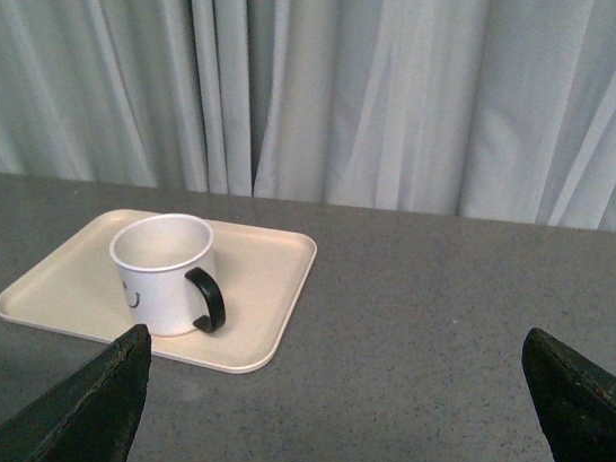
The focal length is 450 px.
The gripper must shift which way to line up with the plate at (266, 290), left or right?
left
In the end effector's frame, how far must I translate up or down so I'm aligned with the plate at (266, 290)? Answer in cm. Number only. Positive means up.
-23.2
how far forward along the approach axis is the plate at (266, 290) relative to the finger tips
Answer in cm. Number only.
33.1
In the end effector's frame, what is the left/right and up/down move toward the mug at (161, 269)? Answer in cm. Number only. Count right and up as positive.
[-13.1, -15.1]
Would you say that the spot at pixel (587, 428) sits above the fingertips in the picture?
no
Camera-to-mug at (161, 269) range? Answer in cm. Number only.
39.4
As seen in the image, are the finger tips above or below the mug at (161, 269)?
below
